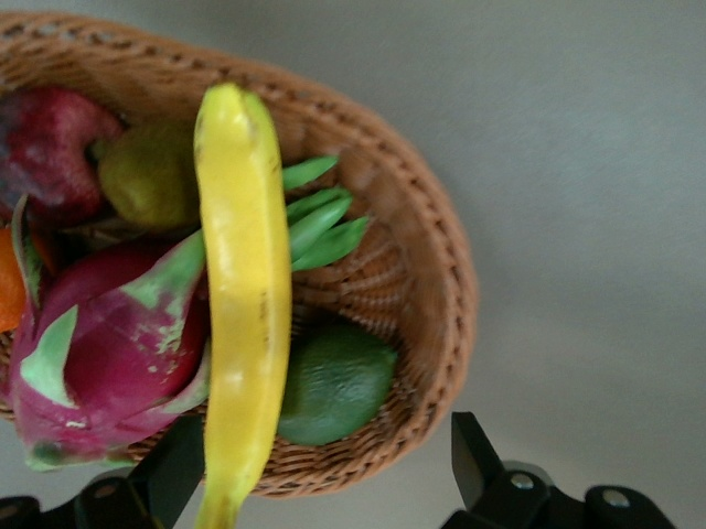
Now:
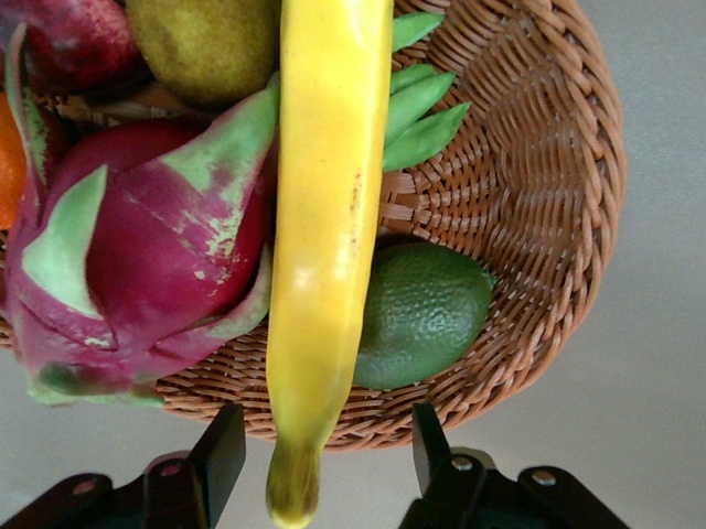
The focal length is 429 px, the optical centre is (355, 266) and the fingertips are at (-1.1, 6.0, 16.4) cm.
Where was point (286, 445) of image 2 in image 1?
[209, 499]
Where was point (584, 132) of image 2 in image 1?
[437, 250]
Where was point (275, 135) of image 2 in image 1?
[204, 263]
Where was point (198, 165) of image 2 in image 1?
[147, 292]
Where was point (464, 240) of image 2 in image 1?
[382, 316]
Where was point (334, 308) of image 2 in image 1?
[252, 392]
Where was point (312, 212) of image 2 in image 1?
[232, 321]
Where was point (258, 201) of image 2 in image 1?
[201, 305]
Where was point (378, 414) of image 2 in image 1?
[313, 466]
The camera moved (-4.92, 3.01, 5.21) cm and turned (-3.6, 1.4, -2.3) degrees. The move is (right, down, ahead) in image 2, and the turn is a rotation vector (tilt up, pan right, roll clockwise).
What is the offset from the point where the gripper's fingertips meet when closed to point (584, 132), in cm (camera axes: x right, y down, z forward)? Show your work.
In image 1: (437, 250)
Lens distortion: small
Without the rotation = (437, 250) rotated by (3.6, -1.4, 2.3) degrees = (428, 226)
Disparity in x = 428 − 584 = -156 px
Pixels from centre = 428 − 355 = 73 px
Depth = (focal length × move right − pixels from centre × move ahead) ÷ disparity = (429 × (-4.92) − 73 × 5.21) ÷ (-156) = (-2110.68 − 380.33) ÷ (-156) = -2491.01 ÷ (-156) = 16.0 cm
Right of the camera = (x − centre x) × depth ÷ focal length = (584 − 355) × 16.0 ÷ 429 = 8.5 cm
Down from the camera = (y − centre y) × depth ÷ focal length = (132 − 266) × 16.0 ÷ 429 = -5.0 cm
From the fingertips = (right, down, depth) − fingertips = (8.5, -5.0, 16.0) − (-1.1, 6.0, 16.4) = (9.6, -11.0, -0.4) cm
Would the fingertips close on that exact spot? no
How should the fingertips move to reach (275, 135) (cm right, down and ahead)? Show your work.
In image 1: (204, 263)
Lens distortion: small
Without the rotation = (204, 263) rotated by (3.6, -1.4, 2.3) degrees = (192, 230)
Disparity in y = 230 − 135 = 95 px
Pixels from centre = 230 − 266 = -36 px
Depth = (focal length × move down − pixels from centre × move ahead) ÷ disparity = (429 × 3.01 − (-36) × 5.21) ÷ 95 = (1291.29 − (-187.56)) ÷ 95 = 1478.85 ÷ 95 = 15.6 cm
Right of the camera = (x − centre x) × depth ÷ focal length = (275 − 355) × 15.6 ÷ 429 = -2.9 cm
Down from the camera = (y − centre y) × depth ÷ focal length = (135 − 266) × 15.6 ÷ 429 = -4.8 cm
From the fingertips = (right, down, depth) − fingertips = (-2.9, -4.8, 15.6) − (-1.1, 6.0, 16.4) = (-1.8, -10.8, -0.8) cm
Would the fingertips close on that exact spot? no
